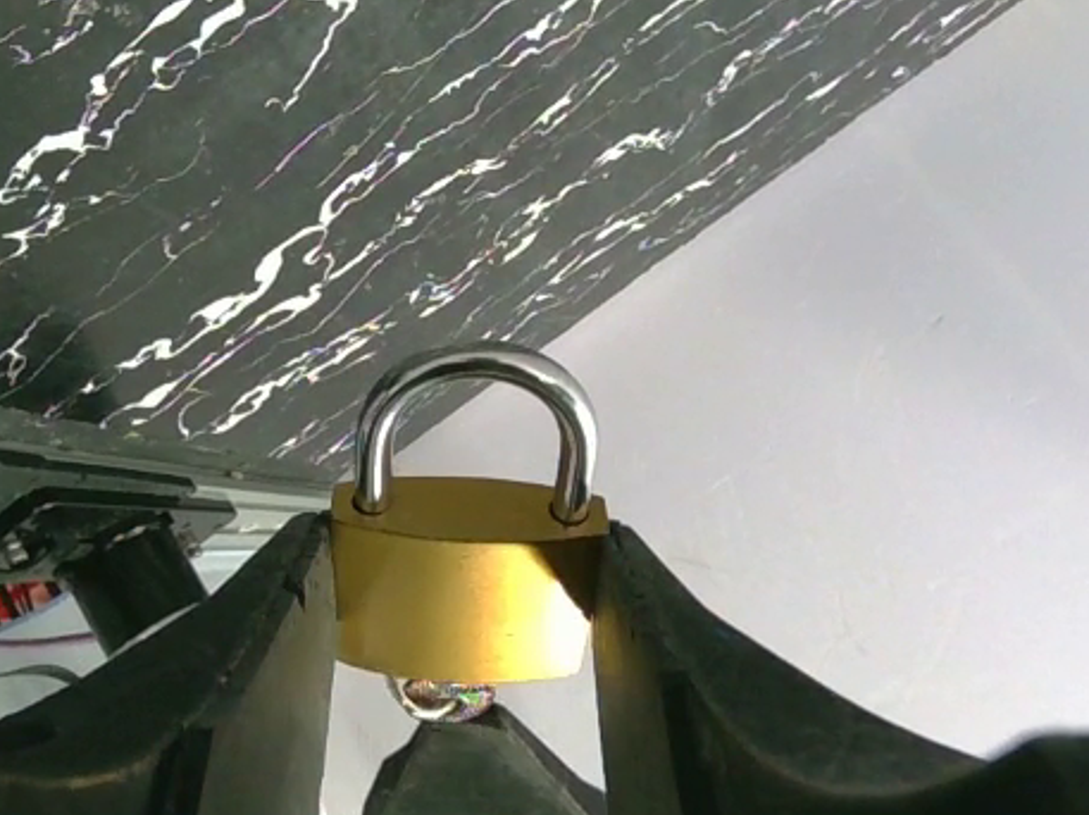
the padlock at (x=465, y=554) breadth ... 0.04 meters
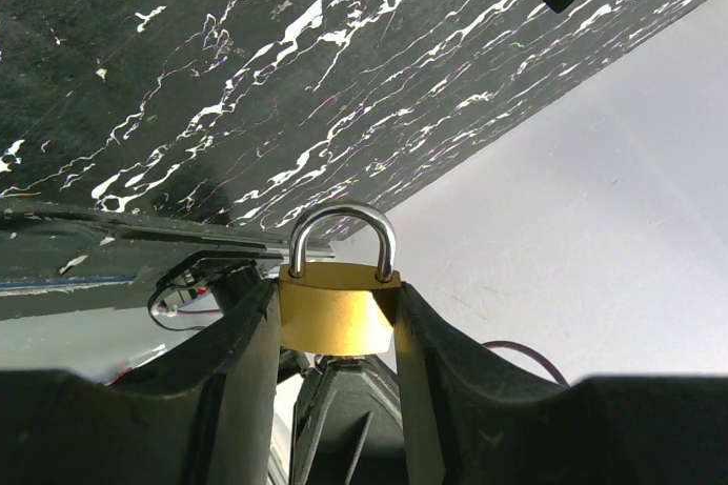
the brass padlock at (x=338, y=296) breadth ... 0.04 meters
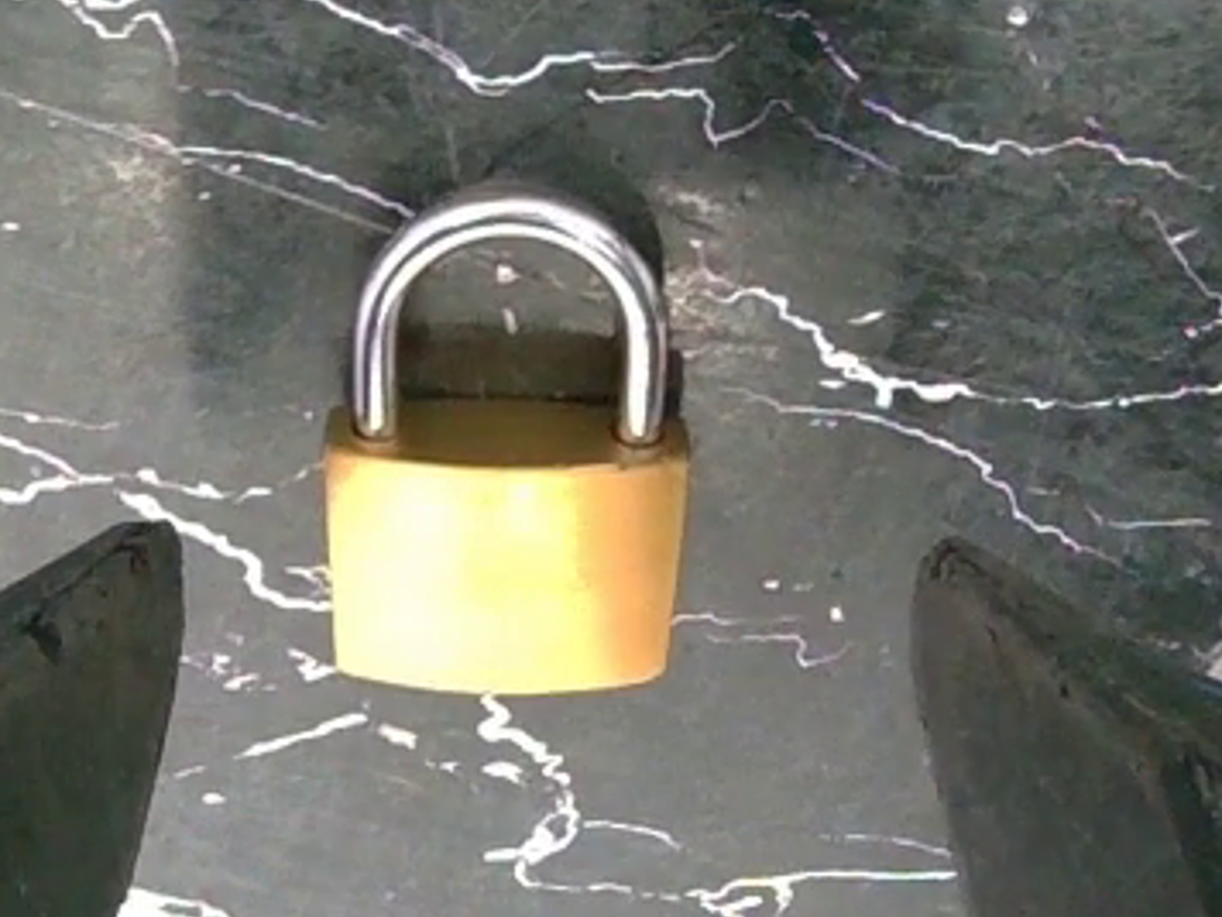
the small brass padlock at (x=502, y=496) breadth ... 0.04 meters
